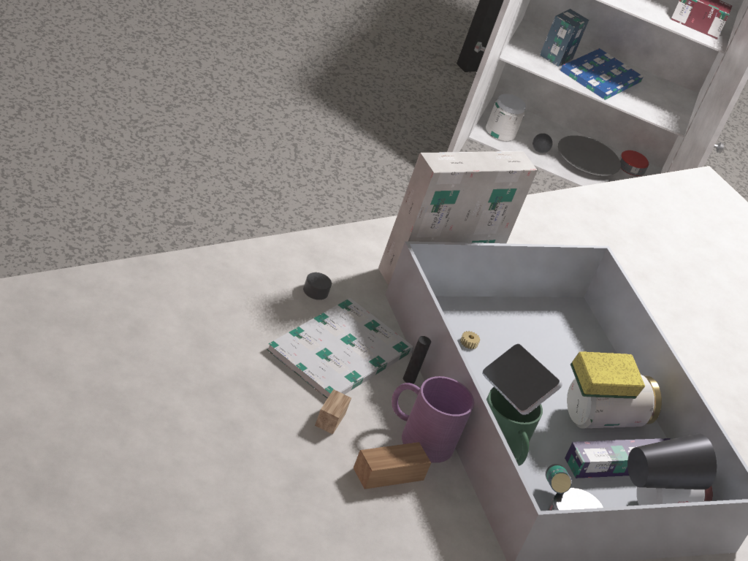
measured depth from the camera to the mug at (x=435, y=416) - 2.3 m.
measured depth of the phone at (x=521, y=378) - 2.4 m.
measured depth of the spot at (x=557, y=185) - 4.3 m.
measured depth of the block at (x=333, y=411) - 2.3 m.
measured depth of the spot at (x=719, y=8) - 4.0 m.
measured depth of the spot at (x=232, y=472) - 2.2 m.
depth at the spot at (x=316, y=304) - 2.6 m.
